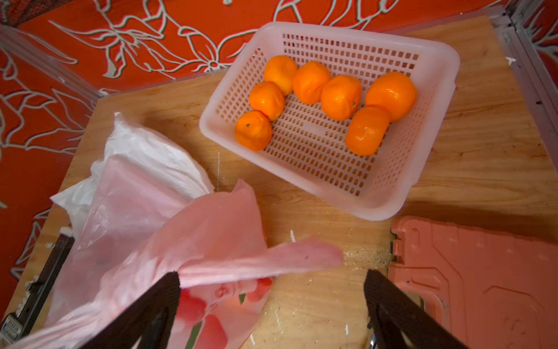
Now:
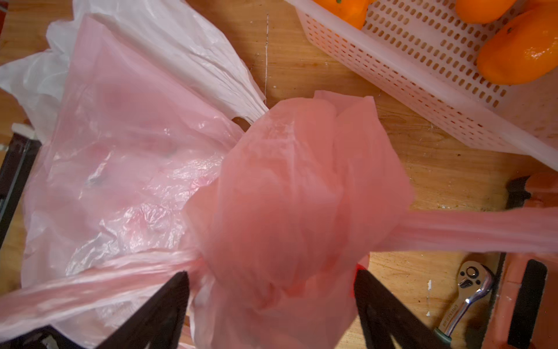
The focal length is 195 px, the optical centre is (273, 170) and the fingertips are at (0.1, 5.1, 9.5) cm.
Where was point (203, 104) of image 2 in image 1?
[171, 199]
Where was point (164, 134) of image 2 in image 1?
[145, 222]
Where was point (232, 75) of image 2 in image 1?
[191, 177]
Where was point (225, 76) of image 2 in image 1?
[186, 178]
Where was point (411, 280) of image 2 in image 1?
[331, 326]
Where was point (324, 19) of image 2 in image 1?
[233, 148]
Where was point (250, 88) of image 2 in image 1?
[202, 183]
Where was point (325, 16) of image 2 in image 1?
[234, 146]
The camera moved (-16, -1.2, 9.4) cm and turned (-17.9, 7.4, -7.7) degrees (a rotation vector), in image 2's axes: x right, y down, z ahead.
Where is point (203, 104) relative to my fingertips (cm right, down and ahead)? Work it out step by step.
Match in image 1: (171, 199)
Lens distortion: small
Corrected for the turn = (171, 199) rotated by (17.9, -7.4, 7.7) degrees = (136, 120)
Disparity in x = 136 - 203 = -67 px
Pixels from centre = 136 - 273 = -137 px
Depth = (focal length * move right - pixels from centre * move ahead) / disparity = (195 * (-16) - (-137) * 9.4) / (-67) = (-3120 - (-1287.8)) / (-67) = -1832.2 / (-67) = 27.3 cm
Right of the camera ≈ -9.7 cm
Down from the camera ≈ -8.6 cm
Offset = (right, down, depth) - fingertips = (-9.7, -8.6, 27.3) - (0.1, 5.1, 9.5) = (-9.8, -13.7, 17.8) cm
Would closing now pinch that exact spot? no
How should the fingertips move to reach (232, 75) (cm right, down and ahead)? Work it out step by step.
Match in image 1: (191, 177)
Lens distortion: small
Corrected for the turn = (191, 177) rotated by (17.9, -7.4, 7.7) degrees = (158, 98)
Disparity in x = 158 - 232 = -74 px
Pixels from centre = 158 - 273 = -115 px
Depth = (focal length * move right - pixels from centre * move ahead) / disparity = (195 * (-16) - (-115) * 9.4) / (-74) = (-3120 - (-1081)) / (-74) = -2039 / (-74) = 27.6 cm
Right of the camera ≈ -5.7 cm
Down from the camera ≈ -12.4 cm
Offset = (right, down, depth) - fingertips = (-5.7, -12.4, 27.6) - (0.1, 5.1, 9.5) = (-5.8, -17.5, 18.1) cm
Would closing now pinch that exact spot? no
